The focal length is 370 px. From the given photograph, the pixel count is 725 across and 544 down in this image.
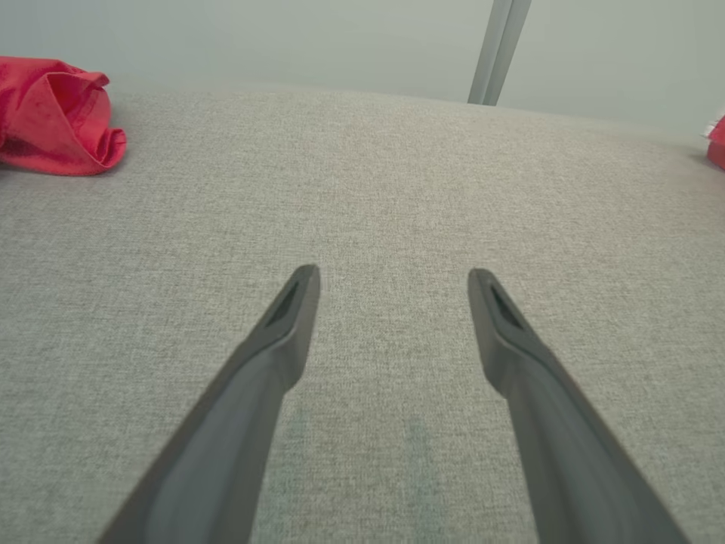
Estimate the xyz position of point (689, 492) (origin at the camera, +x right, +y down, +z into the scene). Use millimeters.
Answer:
(131, 88, 137)

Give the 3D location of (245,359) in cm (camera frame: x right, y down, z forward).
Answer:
(-2.3, 1.7, 7.3)

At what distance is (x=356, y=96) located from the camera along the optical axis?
0.353 m

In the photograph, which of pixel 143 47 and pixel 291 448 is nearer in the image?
pixel 291 448

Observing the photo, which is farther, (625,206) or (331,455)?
(625,206)

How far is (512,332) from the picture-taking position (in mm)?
77

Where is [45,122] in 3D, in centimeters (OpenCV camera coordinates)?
(-17.8, -8.4, 20.3)

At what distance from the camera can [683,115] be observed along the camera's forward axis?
0.687 metres

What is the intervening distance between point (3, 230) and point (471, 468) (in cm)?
25.1

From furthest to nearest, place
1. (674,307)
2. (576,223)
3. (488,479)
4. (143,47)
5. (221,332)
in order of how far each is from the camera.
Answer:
(143,47) → (576,223) → (674,307) → (221,332) → (488,479)

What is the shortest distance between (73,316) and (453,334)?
167 mm

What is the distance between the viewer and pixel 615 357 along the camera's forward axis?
0.168 metres

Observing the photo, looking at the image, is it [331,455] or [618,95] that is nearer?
[331,455]

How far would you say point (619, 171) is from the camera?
28.7cm

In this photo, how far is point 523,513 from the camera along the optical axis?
130mm

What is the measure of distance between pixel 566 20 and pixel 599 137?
38.3 cm

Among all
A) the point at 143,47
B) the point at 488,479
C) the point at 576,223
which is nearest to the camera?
the point at 488,479

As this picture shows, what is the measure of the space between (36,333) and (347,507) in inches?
5.67

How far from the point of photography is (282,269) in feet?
0.605

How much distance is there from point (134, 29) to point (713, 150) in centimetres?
79.3

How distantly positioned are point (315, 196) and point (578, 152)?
0.778 feet

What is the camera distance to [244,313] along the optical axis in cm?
16.7

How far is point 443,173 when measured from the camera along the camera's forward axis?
25.5cm
